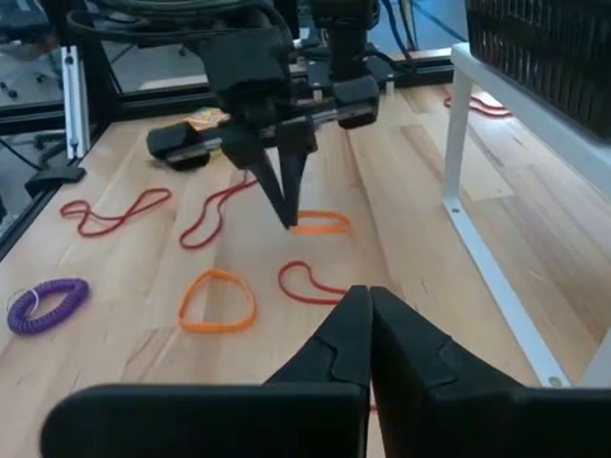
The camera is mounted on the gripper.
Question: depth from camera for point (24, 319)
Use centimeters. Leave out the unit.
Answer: 31.3

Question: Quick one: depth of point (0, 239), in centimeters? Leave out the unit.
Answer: 40.7

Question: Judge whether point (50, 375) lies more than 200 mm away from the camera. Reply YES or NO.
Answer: YES

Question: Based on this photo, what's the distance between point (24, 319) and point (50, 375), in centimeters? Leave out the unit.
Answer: 6.3

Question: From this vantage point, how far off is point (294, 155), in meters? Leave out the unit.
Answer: 0.318

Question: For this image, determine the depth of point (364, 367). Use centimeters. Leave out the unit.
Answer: 6.4

